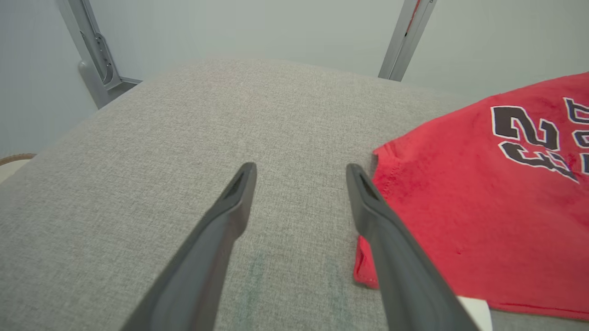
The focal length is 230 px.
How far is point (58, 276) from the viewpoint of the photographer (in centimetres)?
12.9

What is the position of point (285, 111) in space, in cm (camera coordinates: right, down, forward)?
(-1.0, -5.4, 26.0)

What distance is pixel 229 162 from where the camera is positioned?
0.199 meters

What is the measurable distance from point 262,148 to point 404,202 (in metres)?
0.132

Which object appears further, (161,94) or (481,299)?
(161,94)

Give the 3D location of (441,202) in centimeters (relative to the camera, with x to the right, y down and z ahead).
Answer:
(12.1, 3.6, 18.2)

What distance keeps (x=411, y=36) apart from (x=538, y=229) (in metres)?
0.600

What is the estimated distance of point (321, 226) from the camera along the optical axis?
0.165m

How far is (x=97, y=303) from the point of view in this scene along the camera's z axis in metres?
0.123

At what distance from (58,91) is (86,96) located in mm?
75

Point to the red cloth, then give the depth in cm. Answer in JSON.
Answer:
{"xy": [460, 207], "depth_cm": 17.8}

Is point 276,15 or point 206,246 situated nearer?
point 206,246

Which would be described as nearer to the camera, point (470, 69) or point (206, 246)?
point (206, 246)

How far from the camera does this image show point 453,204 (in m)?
0.180

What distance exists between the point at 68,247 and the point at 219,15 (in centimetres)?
71.4

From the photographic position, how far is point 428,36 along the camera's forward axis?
0.590 m

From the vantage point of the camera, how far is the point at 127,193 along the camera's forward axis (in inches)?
6.72

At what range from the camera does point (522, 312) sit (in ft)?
0.441
